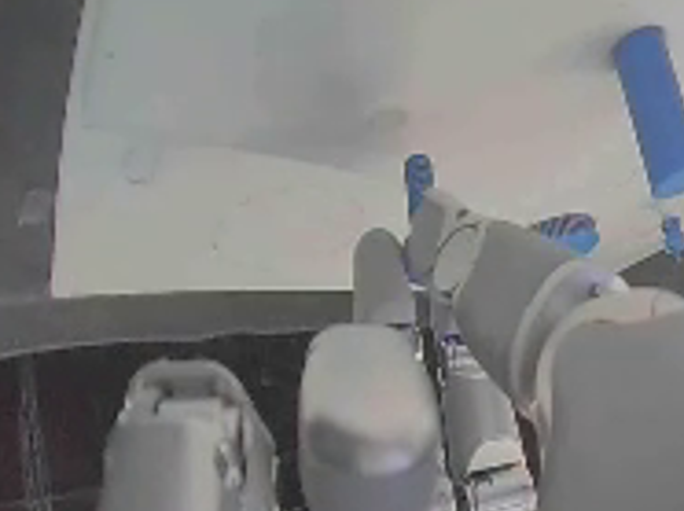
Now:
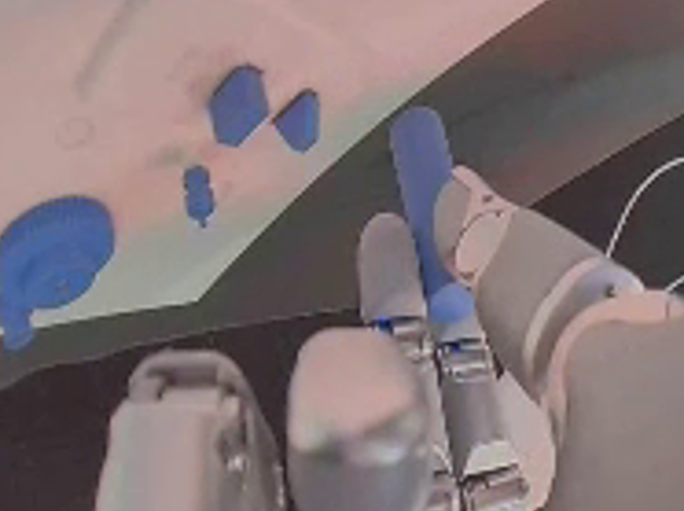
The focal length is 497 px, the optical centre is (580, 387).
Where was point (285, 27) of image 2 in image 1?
out of view
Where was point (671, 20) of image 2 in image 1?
out of view
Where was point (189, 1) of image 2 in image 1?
out of view
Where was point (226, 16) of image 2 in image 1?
out of view
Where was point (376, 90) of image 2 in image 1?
out of view
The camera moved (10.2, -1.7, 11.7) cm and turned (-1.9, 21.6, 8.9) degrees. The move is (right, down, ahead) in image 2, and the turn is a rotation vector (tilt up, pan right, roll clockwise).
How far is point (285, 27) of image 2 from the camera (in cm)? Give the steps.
In image 1: out of view, so can't triangulate
Depth by eye ~ 15.0 cm
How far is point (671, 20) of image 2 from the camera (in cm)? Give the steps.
In image 1: out of view, so can't triangulate
Depth by eye ~ 33.6 cm
